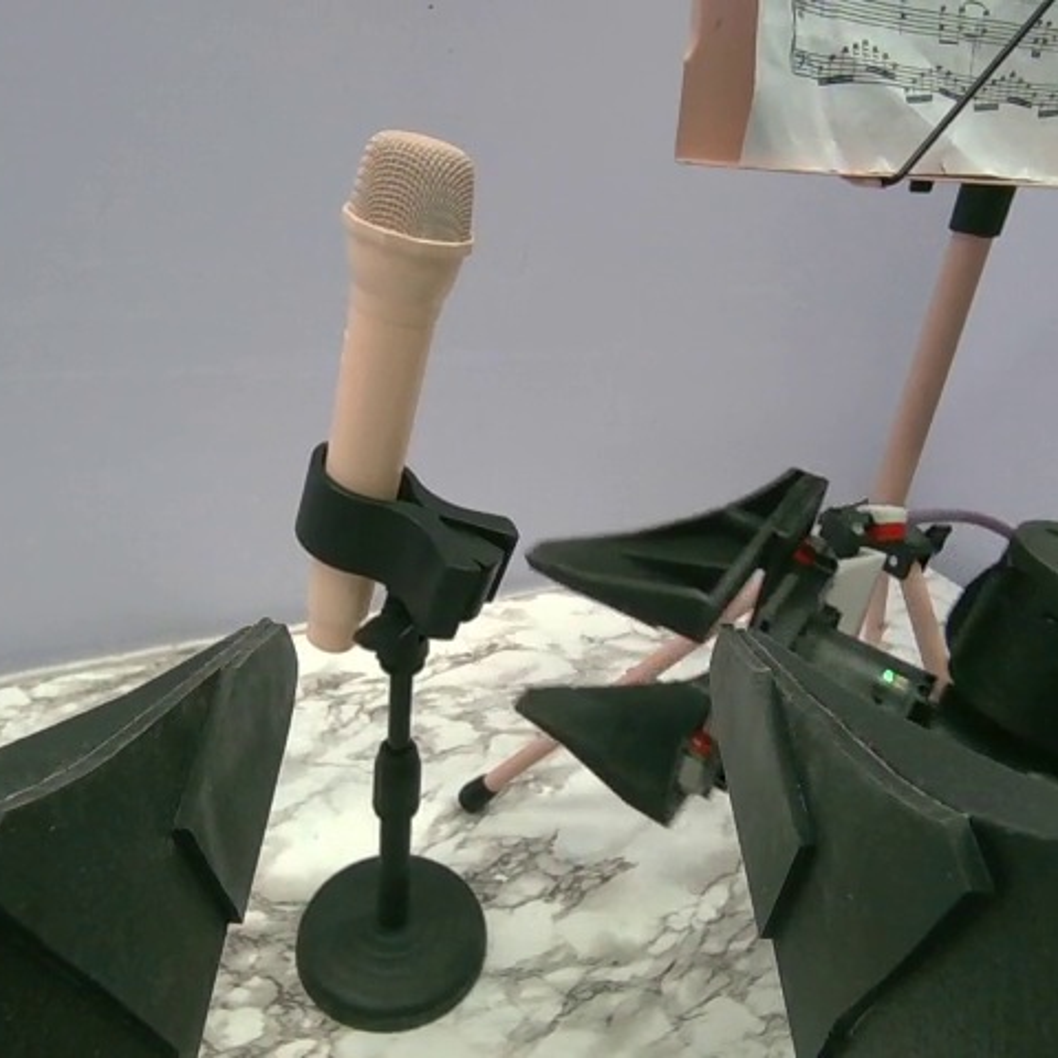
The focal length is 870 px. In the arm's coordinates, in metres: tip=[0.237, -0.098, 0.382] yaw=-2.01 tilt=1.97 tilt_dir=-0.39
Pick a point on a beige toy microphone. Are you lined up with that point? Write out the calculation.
Beige toy microphone: pixel (408, 214)
Where the gripper would land if lowered straight down: below the image
Error right in the image ≈ -0.044 m
Error up in the image ≈ 0.196 m
Image right, in the arm's axes = (cos(yaw), sin(yaw)) = (cos(-2.01), sin(-2.01)) = (-0.425, -0.905)
Image up, in the arm's axes = (-sin(yaw), cos(yaw)) = (0.905, -0.425)
Move = error right × image right + error up × image up = -0.044 × (-0.425, -0.905) + 0.196 × (0.905, -0.425) = (0.196, -0.043) m
Goal = tip + move = (0.237, -0.098) + (0.196, -0.043) = (0.433, -0.141) m
Distance to move = √(0.196² + (-0.043)²) = 0.201 m
Lined up (within 0.02 m)? 0.201 ≥ 0.02, so no
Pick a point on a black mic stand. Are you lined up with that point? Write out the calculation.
Black mic stand: pixel (393, 935)
Where the gripper would land if lowered straight down: below the image
Error right in the image ≈ -0.042 m
Error up in the image ≈ 0.211 m
Image right, in the arm's axes = (cos(yaw), sin(yaw)) = (cos(-2.01), sin(-2.01)) = (-0.425, -0.905)
Image up, in the arm's axes = (-sin(yaw), cos(yaw)) = (0.905, -0.425)
Move = error right × image right + error up × image up = -0.042 × (-0.425, -0.905) + 0.211 × (0.905, -0.425) = (0.209, -0.052) m
Goal = tip + move = (0.237, -0.098) + (0.209, -0.052) = (0.446, -0.150) m
Distance to move = √(0.209² + (-0.052)²) = 0.215 m
Lined up (within 0.02 m)? 0.215 ≥ 0.02, so no
